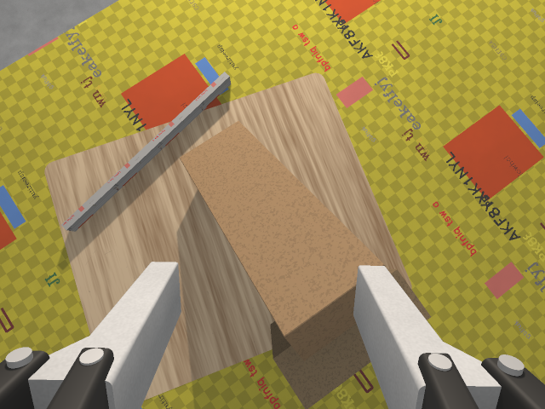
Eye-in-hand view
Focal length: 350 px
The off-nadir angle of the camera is 9 deg.
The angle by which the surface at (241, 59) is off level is 0 deg.
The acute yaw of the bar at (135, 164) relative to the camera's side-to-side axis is 46 deg.
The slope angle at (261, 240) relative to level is 38 deg.
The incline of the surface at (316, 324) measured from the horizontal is 52 deg.
